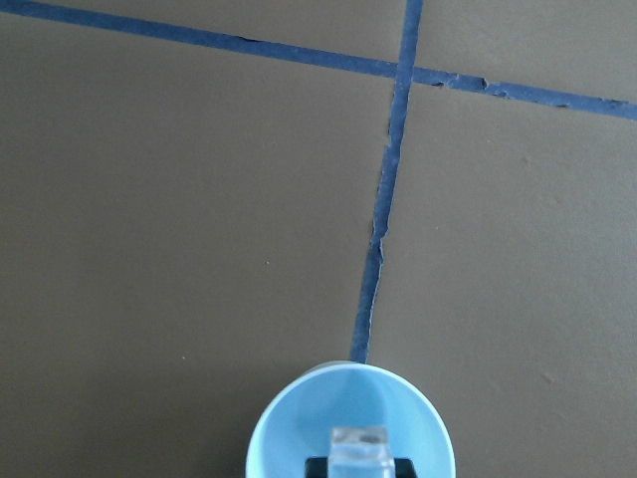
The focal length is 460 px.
If you measured straight from the spot at pixel <219, 160> to the spot at pixel <511, 400> with a ruler, what would you get? -> 21.4cm.
For this image, determine the depth of the spot at pixel <219, 160>. -> 26.9cm.
Please identify which of the spot at pixel <571, 426> and the spot at pixel <408, 406> is nearest the camera. -> The spot at pixel <408, 406>.
Could you estimate how far the spot at pixel <606, 21> is from the camera? -> 28.4cm.
Is the spot at pixel <384, 331> more distant from the camera than 41cm? (Y/N) -> N.
Between the spot at pixel <606, 21> and the spot at pixel <408, 406>, how far is it? -> 26.4cm.
What's the distance from my viewpoint to the spot at pixel <511, 400>? -> 25.6cm.
